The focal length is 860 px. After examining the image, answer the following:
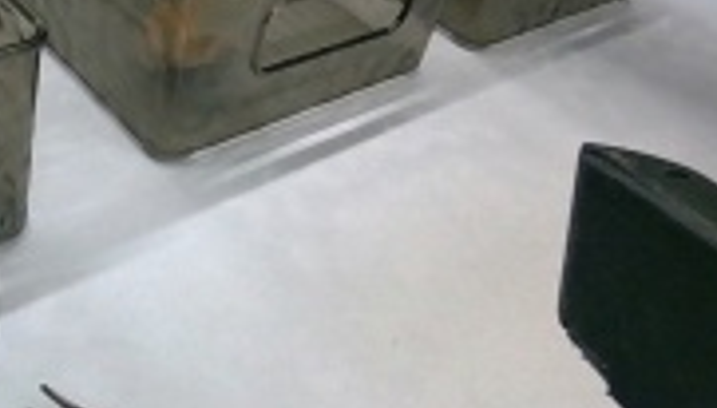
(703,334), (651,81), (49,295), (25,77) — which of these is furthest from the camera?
(651,81)

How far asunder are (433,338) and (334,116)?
11.2 cm

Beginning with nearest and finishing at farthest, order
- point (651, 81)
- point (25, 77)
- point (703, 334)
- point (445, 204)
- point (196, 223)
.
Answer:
point (703, 334) < point (25, 77) < point (196, 223) < point (445, 204) < point (651, 81)

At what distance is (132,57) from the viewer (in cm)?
29.2

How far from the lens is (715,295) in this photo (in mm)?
84

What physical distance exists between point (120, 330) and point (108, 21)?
0.374 ft

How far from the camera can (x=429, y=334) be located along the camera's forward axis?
0.285m

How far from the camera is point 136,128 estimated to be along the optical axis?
0.307 metres

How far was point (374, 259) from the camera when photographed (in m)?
0.303

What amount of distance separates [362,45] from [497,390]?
14.6cm

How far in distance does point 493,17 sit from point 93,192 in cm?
21.9

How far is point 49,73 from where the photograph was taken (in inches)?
12.86

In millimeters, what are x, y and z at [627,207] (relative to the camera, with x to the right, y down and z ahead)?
(27, 0, 94)

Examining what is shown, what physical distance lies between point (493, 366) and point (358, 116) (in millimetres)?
124

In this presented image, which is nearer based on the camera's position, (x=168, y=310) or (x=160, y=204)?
(x=168, y=310)

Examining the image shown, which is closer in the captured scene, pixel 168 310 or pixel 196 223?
pixel 168 310

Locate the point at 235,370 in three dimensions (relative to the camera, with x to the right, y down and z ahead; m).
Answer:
(-0.037, 0.048, 0.252)

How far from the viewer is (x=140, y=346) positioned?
0.813 feet

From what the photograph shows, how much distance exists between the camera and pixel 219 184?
308 mm

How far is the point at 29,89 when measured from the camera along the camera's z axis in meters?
0.225

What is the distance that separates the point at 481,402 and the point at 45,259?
140 millimetres

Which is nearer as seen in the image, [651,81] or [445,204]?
[445,204]

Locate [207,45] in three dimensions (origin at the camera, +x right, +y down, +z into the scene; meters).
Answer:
(-0.050, -0.053, 0.279)
